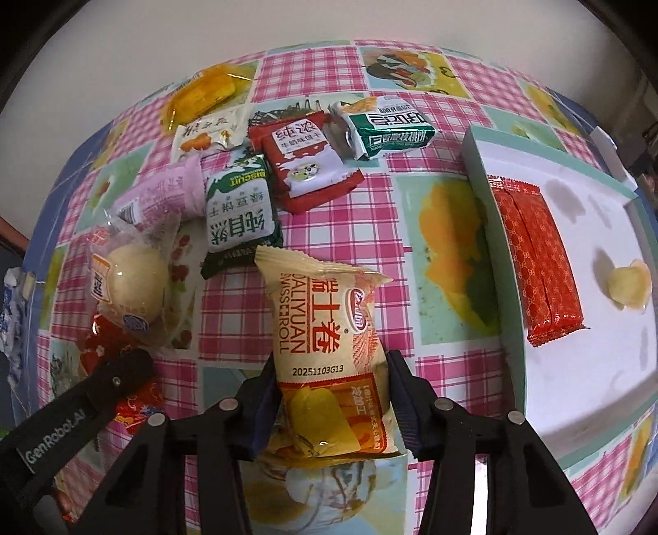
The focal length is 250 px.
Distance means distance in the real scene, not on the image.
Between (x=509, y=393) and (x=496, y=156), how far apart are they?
0.179m

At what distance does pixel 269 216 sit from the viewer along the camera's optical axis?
130mm

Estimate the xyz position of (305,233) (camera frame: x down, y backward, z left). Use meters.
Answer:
(-0.034, -0.152, 0.017)

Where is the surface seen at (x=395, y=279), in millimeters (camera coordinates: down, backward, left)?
(-6, -140, -35)

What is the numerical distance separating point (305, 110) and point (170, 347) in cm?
22.7

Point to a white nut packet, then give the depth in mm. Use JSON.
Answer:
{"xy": [210, 135], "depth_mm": 169}

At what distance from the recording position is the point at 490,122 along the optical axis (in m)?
0.180

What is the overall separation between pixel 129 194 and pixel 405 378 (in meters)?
0.222

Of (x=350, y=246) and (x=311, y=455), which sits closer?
(x=311, y=455)

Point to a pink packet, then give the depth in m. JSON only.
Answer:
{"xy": [164, 193], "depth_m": 0.137}

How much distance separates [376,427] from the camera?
0.089 metres

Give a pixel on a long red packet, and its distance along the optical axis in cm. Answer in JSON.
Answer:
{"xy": [538, 263], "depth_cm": 11.9}

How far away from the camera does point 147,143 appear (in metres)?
0.215

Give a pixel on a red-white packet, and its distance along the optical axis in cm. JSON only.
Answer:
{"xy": [304, 160], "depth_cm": 13.9}

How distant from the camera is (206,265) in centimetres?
14.3

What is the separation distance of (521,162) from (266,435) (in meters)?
0.260

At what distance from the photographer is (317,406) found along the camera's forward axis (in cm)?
8.7

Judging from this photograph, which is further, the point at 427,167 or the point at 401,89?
the point at 401,89

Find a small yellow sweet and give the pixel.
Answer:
[629, 283]

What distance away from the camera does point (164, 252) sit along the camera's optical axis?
0.443 ft

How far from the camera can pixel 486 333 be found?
12.5 centimetres

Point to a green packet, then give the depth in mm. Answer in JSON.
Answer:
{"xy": [390, 127], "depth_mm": 141}

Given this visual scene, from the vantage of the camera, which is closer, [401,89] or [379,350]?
[379,350]
